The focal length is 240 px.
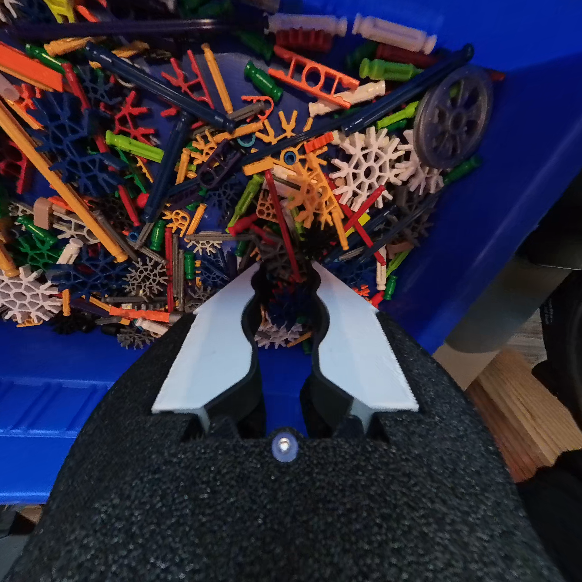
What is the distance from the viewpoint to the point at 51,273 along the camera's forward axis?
0.138 m

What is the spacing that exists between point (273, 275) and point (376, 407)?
0.335 feet

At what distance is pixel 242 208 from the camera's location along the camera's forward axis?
0.130 meters

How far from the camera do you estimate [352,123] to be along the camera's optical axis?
10.9cm

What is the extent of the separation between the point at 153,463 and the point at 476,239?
0.148 meters

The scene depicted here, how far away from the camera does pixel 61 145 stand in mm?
103

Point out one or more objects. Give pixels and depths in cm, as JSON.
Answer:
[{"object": "thin red rod", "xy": [282, 226], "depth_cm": 13.1}]

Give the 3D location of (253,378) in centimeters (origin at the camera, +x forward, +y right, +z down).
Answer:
(7.0, -1.1, 2.5)

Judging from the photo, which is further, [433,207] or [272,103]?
[433,207]

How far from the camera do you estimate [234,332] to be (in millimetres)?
85

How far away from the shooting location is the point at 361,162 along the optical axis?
0.119 metres

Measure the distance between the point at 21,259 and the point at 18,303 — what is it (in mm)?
26

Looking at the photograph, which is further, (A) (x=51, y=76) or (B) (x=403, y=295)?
(B) (x=403, y=295)

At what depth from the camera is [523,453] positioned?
332 millimetres

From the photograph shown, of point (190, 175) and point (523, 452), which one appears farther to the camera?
point (523, 452)

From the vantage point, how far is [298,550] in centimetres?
3.9

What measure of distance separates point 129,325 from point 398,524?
18.7 cm

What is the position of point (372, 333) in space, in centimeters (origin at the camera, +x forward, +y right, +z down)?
(8.5, 2.8, 1.5)
